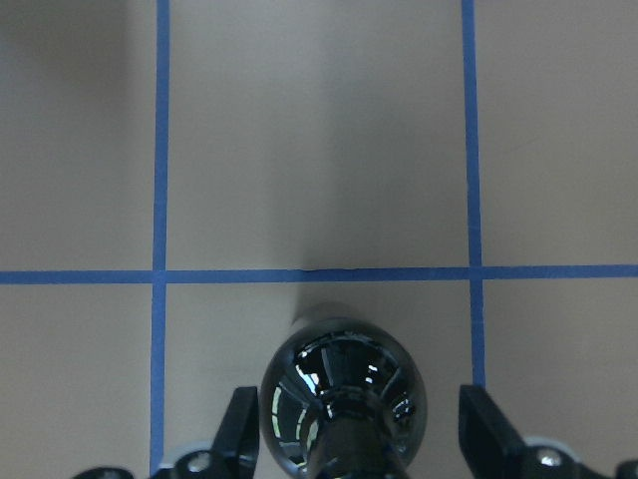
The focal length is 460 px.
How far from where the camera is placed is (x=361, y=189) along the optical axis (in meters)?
0.355

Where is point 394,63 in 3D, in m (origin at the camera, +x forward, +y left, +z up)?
(0.361, -0.055, 0.137)

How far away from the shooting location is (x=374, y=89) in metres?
0.359

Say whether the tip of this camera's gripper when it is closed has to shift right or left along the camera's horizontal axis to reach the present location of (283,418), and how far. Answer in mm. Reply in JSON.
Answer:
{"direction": "left", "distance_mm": 28}

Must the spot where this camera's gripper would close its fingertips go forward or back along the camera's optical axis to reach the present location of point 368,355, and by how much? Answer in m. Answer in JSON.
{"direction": "forward", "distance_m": 0.031}

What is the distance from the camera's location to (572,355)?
350mm

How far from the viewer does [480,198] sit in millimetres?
356

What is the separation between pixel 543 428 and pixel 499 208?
169mm

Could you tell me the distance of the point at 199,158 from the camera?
1.160 ft

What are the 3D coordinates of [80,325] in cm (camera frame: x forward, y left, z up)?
(34.4, 18.2, -6.5)

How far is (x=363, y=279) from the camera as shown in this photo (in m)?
0.350

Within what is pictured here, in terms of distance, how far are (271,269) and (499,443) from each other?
0.813 feet

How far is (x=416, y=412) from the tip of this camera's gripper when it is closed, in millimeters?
52

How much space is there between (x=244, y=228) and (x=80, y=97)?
0.163 metres

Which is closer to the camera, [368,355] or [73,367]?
[368,355]

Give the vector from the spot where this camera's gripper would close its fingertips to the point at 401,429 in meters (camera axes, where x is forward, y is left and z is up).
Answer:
(0.031, -0.020, -0.021)

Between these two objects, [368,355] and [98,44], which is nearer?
[368,355]

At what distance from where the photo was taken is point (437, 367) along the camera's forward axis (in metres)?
0.347

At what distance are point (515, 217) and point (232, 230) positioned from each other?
21.8 cm

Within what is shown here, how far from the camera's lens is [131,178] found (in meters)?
0.351

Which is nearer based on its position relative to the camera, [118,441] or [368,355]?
[368,355]

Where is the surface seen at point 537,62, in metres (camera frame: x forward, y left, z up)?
(0.363, -0.169, 0.139)

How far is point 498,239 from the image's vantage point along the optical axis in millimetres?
354

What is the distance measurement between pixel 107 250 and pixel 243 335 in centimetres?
12.1

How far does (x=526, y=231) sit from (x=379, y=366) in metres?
0.220
